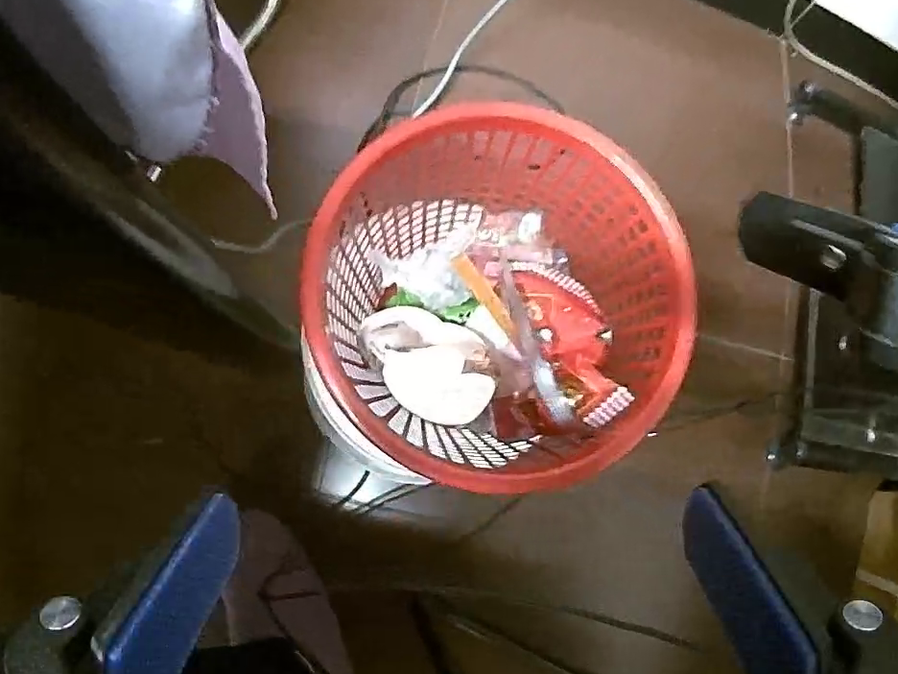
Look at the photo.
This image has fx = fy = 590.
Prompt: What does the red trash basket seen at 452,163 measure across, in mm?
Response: Somewhere near 207 millimeters.

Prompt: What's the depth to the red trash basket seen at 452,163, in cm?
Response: 35 centimeters.

